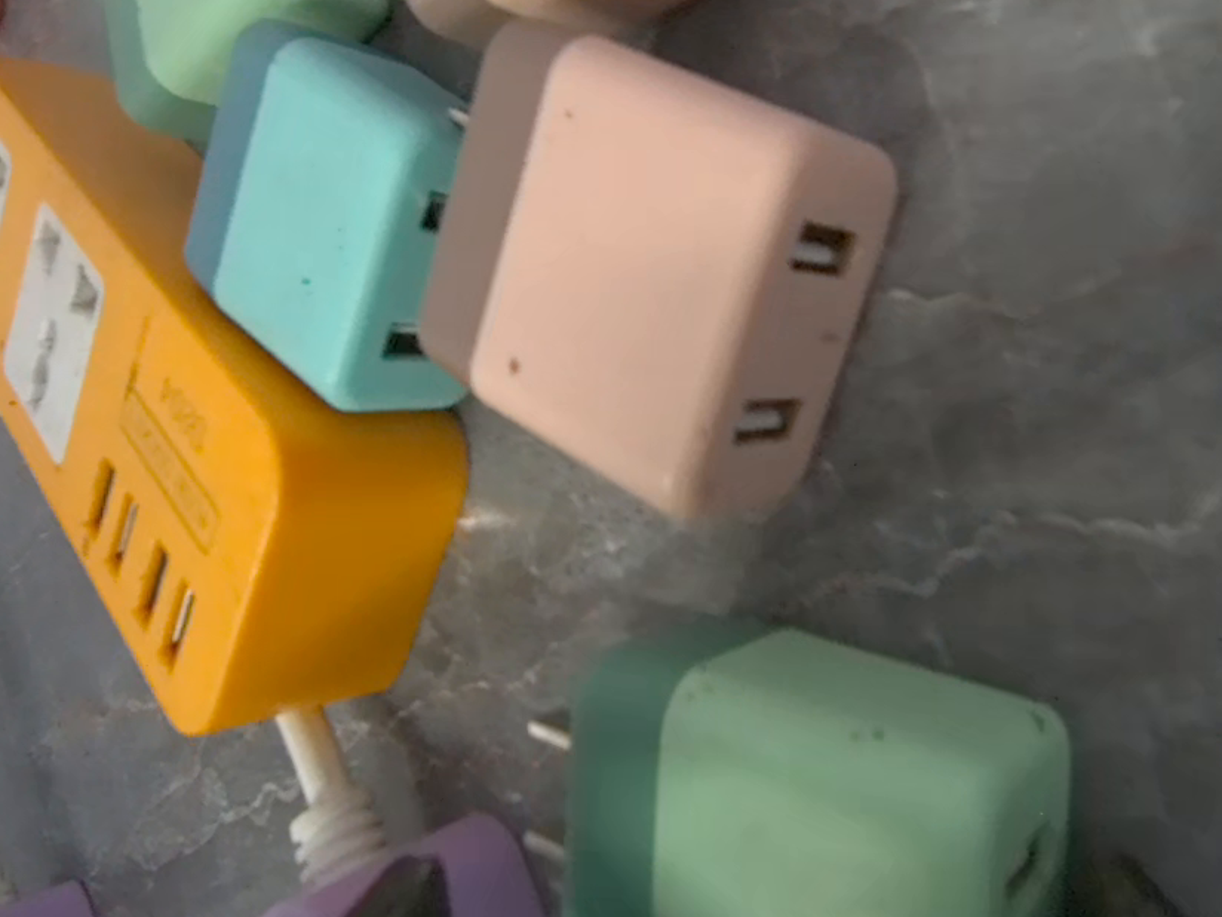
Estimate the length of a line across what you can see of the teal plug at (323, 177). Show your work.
True size ~ 4.8 cm
Edges: (322, 37), (327, 400)
Apparent size = sqrt((327 - 322)**2 + (400 - 37)**2) = 363 px
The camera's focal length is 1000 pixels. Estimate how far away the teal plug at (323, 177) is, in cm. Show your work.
Distance = focal length * true size / apparent size = 1000 * 4.8 / 363 = 13.2 cm
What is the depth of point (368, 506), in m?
0.143
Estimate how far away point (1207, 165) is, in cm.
9.4
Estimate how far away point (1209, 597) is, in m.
0.093
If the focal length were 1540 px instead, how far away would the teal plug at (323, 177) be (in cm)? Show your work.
Distance = focal length * true size / apparent size = 1540 * 4.8 / 363 = 20.4 cm
